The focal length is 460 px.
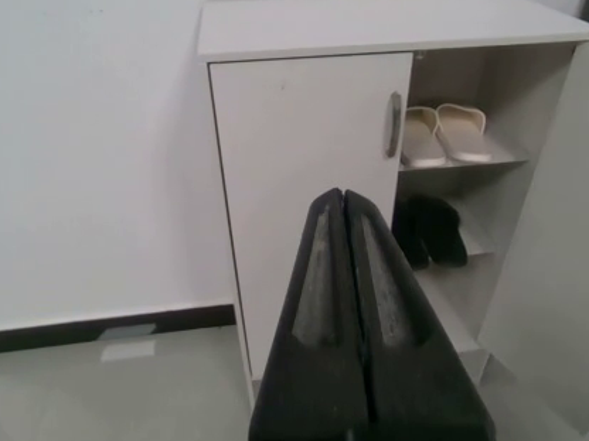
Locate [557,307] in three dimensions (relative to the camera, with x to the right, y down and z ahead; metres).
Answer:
(0.503, 0.167, 0.871)

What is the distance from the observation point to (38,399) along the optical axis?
1233 millimetres

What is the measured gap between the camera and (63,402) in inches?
48.20

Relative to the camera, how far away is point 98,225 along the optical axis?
1183mm

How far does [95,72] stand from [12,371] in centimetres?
88.9

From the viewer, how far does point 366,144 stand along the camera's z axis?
776 millimetres

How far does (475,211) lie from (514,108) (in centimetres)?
26.1

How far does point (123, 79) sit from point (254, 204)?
0.394 metres

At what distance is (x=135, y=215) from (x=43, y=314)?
0.477m

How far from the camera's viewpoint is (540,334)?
37.20 inches

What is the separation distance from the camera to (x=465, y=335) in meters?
1.123

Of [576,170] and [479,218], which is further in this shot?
[479,218]

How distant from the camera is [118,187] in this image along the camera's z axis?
1.118 m

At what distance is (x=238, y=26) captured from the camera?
2.538 ft

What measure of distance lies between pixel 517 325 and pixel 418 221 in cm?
31.1

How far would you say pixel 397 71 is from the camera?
2.312 ft

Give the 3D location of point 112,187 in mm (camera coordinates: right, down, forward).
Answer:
(-433, -80, 1116)

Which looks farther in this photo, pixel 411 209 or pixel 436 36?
pixel 411 209

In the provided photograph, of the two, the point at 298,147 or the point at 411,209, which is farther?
the point at 411,209

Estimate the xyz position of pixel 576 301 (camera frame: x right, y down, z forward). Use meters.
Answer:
(0.522, 0.150, 0.839)

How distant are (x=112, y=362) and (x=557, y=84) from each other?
4.137 ft
